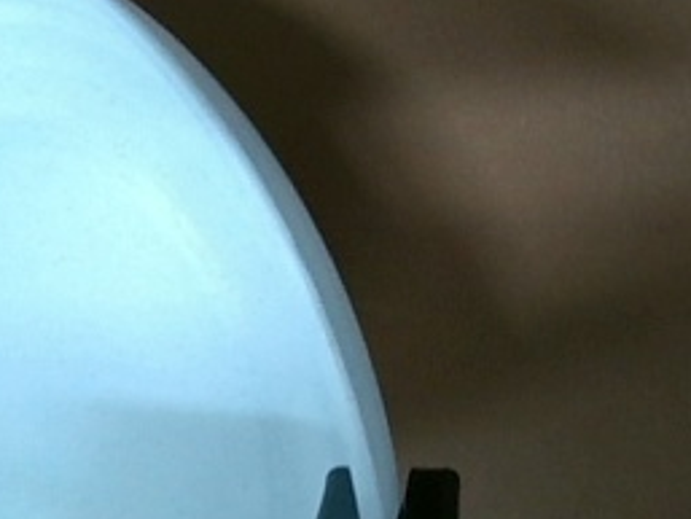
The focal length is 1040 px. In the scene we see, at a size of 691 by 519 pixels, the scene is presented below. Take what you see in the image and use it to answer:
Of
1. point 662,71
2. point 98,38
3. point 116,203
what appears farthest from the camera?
point 116,203

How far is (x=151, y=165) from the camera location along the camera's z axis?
20.7cm

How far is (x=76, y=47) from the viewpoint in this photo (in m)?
0.20

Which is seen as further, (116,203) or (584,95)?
(116,203)

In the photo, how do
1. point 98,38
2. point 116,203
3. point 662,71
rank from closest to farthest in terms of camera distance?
point 662,71 → point 98,38 → point 116,203

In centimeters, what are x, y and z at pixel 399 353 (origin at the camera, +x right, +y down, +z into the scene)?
(1.1, 1.8, 21.2)

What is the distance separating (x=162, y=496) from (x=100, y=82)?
90 mm

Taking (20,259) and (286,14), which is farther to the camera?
(20,259)

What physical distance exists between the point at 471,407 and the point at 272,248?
51 mm

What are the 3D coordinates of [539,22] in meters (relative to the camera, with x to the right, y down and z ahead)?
(0.033, -0.041, 0.175)

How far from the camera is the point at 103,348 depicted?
0.761 ft

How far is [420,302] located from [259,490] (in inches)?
2.01

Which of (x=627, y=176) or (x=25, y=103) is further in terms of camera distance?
(x=25, y=103)

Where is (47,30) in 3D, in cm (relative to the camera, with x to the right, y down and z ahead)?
(-5.6, -4.4, 20.1)

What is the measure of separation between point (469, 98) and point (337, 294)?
48 mm

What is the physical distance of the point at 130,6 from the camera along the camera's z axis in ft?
0.57

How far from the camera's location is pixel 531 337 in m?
0.20

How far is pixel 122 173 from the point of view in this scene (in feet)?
0.70

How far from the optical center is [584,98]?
0.18 metres

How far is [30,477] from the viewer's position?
25.3 centimetres

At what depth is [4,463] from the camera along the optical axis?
0.839ft

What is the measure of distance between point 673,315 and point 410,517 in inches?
2.59
